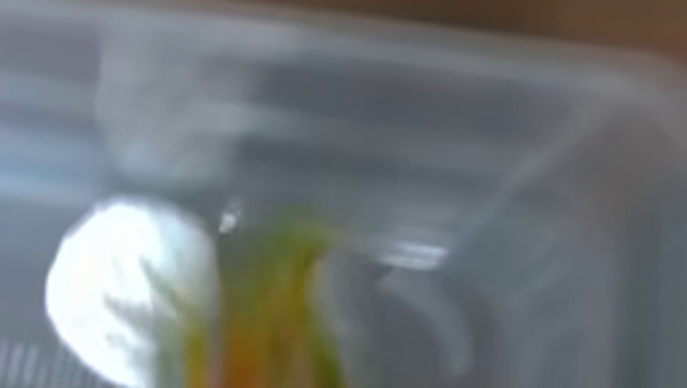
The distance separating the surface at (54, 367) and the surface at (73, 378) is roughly 0.6cm.
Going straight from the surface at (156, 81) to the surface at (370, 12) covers 7.3cm.
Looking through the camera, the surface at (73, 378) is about 21.7cm away.
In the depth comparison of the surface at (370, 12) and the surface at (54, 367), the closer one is the surface at (54, 367).
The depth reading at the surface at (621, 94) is 25.7cm.
